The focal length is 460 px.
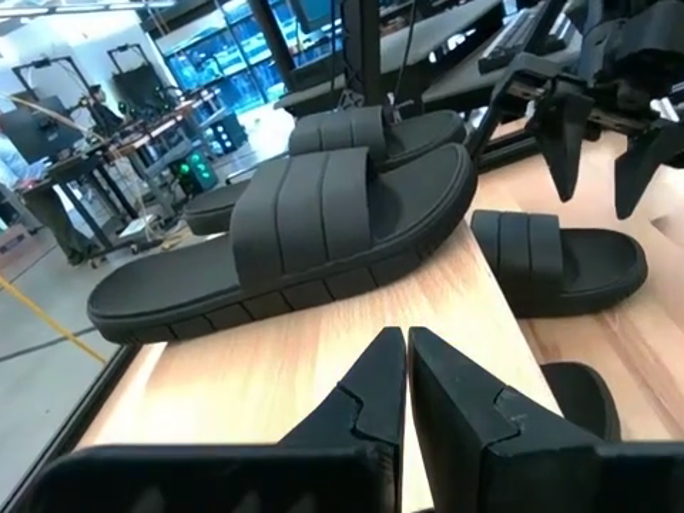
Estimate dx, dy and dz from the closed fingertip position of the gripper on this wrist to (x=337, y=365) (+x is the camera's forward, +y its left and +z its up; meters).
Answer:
(0.099, 0.016, -0.029)

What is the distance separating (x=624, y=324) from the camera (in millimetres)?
346

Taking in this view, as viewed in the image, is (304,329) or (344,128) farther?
(344,128)

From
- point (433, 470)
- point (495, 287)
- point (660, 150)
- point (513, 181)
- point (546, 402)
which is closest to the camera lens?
point (433, 470)

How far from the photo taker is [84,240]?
13.650ft

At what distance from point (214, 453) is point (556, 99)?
37.2cm

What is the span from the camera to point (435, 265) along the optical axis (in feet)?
0.787

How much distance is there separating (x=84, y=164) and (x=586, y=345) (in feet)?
13.838

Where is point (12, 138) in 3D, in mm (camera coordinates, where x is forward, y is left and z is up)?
(3578, 2515, 897)

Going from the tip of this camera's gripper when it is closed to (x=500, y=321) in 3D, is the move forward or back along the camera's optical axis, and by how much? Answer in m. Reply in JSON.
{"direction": "forward", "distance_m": 0.078}

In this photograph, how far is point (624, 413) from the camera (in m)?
0.288

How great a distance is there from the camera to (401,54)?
3.275 feet

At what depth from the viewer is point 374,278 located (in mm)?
240

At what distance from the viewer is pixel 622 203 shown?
35.3 cm

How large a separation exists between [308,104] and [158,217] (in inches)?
140.06

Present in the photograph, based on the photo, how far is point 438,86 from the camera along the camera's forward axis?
965 millimetres

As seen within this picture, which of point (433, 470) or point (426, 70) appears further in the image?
point (426, 70)

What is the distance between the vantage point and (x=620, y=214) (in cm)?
35.4

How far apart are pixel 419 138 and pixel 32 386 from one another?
3.020 metres

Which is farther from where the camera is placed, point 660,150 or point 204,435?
point 660,150

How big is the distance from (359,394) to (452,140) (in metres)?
0.299

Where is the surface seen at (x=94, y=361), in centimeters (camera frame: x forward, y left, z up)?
(259.0, 137.4, -58.3)

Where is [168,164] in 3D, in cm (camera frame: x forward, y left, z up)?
(441.7, 163.5, 86.9)

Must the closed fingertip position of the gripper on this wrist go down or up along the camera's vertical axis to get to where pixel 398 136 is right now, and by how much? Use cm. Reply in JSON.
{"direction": "up", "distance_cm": 12.1}

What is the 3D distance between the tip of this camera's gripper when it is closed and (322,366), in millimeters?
109

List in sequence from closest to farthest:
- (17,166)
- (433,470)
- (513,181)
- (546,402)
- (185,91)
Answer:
1. (433,470)
2. (546,402)
3. (513,181)
4. (17,166)
5. (185,91)

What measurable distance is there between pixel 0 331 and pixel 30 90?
203.9 centimetres
